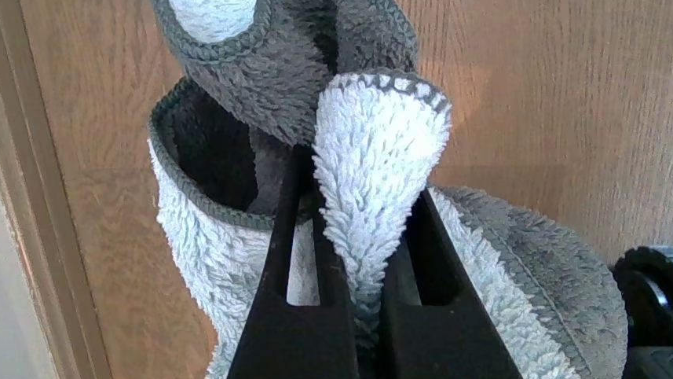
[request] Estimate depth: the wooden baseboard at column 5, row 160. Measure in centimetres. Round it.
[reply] 41
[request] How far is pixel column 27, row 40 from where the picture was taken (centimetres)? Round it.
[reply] 42
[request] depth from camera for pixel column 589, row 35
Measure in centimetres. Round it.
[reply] 46
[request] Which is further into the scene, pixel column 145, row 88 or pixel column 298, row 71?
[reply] pixel column 145, row 88
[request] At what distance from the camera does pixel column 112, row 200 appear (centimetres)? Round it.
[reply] 50
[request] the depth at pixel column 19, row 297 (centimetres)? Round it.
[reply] 44
